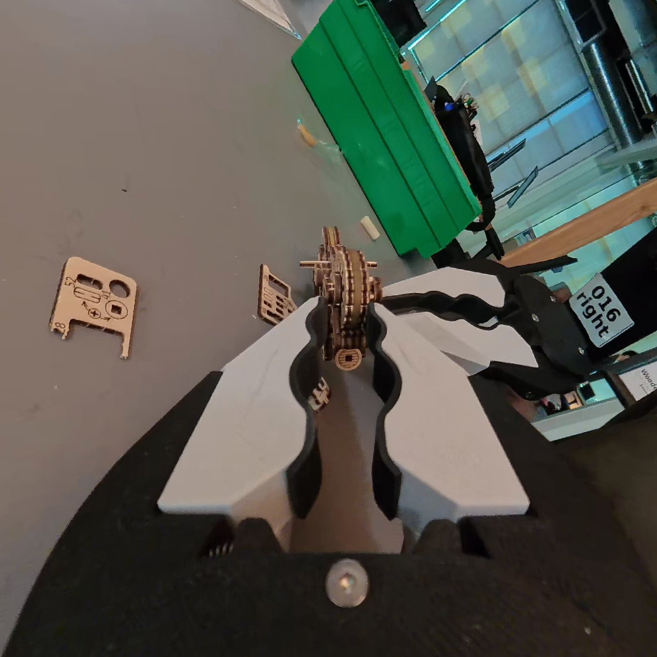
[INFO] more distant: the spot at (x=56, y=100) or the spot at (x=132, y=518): spot at (x=56, y=100)
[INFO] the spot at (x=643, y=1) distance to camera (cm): 341.3
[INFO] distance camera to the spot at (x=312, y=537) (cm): 15.8
